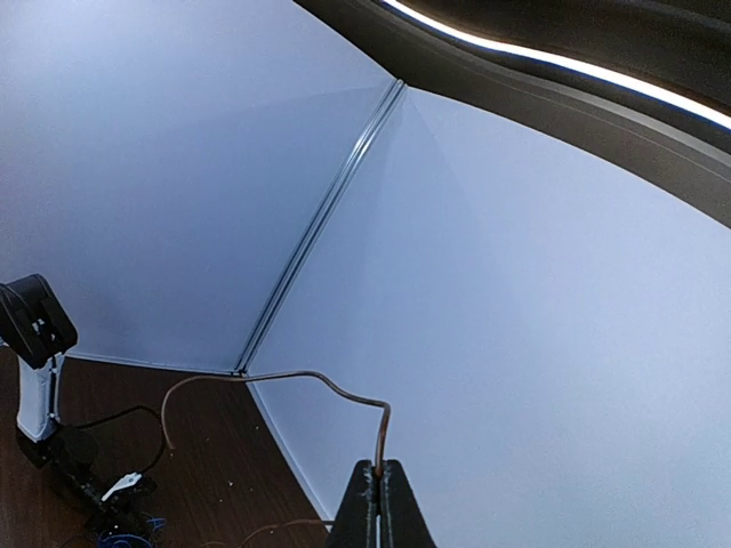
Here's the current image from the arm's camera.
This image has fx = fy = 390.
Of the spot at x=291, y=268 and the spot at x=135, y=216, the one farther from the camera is the spot at x=291, y=268.
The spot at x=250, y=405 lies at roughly 39in from the camera.
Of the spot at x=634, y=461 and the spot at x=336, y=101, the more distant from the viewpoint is the spot at x=336, y=101.
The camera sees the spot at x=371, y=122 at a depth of 37in.
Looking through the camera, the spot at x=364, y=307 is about 34in away.
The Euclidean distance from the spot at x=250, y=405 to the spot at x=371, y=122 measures 32in.
